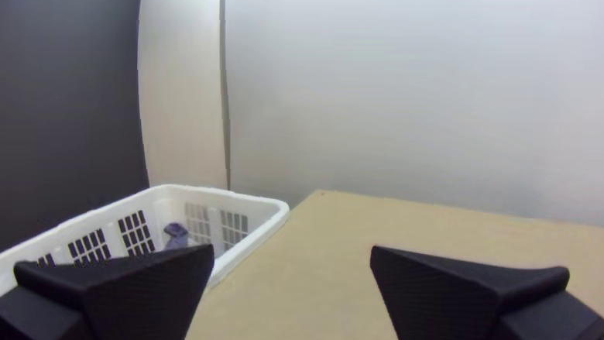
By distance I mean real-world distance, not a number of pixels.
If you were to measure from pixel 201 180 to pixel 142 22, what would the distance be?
0.803 metres

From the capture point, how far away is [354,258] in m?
0.329

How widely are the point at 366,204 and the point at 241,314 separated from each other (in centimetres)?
32.9

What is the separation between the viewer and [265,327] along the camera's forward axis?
0.219 meters

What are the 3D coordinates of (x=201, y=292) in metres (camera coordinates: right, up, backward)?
(-0.038, -0.047, -0.089)

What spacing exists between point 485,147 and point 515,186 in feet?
0.443

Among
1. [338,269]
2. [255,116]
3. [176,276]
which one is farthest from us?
[255,116]

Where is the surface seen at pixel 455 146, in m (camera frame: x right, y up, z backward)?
(0.377, 0.061, -0.577)

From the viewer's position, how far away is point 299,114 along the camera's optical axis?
736 millimetres

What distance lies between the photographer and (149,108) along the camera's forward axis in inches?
39.77

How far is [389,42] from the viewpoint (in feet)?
1.909

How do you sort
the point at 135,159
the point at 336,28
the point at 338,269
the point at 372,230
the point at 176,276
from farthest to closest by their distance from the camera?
1. the point at 135,159
2. the point at 336,28
3. the point at 372,230
4. the point at 338,269
5. the point at 176,276

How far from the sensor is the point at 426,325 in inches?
2.52

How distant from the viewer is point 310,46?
67.1 cm

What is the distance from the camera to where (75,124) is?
0.700m

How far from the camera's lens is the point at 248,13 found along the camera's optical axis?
71.7 cm

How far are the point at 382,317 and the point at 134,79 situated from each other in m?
1.206

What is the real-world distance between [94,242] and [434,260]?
2.136 ft

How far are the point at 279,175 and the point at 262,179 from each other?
6.7 centimetres

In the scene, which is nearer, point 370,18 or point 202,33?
point 370,18

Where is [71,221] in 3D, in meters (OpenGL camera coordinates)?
(-0.492, -0.103, -0.405)

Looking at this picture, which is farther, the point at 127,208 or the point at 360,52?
the point at 360,52

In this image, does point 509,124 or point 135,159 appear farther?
point 135,159
